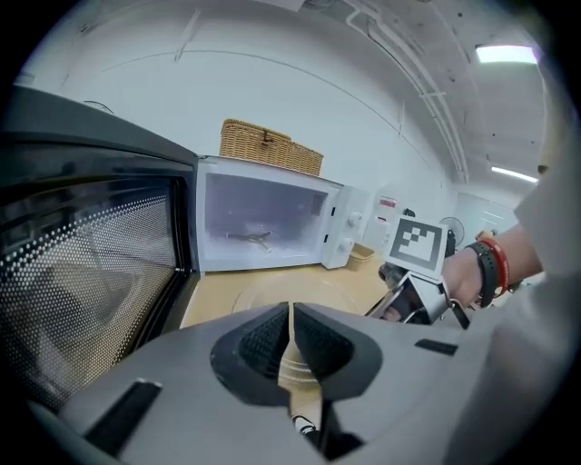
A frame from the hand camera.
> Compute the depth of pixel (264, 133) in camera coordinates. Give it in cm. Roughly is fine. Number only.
29
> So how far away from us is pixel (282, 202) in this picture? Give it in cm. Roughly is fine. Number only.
57
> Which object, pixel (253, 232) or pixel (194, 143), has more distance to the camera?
pixel (194, 143)
